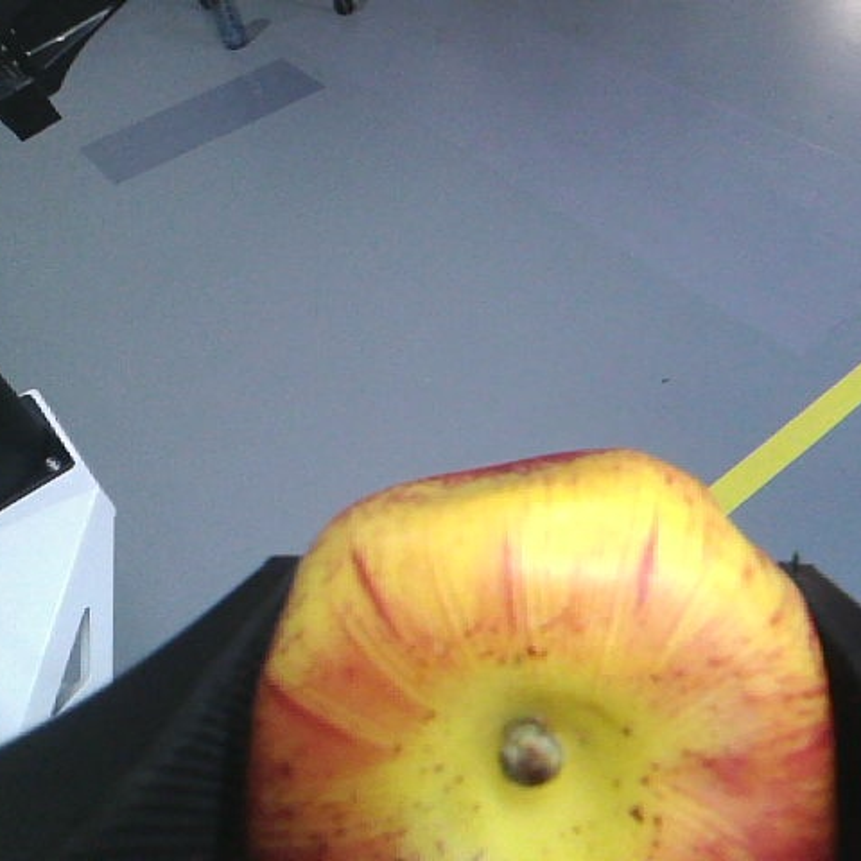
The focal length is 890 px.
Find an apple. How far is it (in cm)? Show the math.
Location: (537, 659)
Opposite edges: (269, 655), (820, 655)
Span in the image = 820 - 269 = 551 px
Actual span ≈ 5.8 cm
Distance from the camera = focal length * actual span / span in the image = 890 * 5.8 / 551 = 9.4 cm
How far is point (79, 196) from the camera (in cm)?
216.6
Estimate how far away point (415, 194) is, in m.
2.04
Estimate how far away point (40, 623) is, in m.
0.49
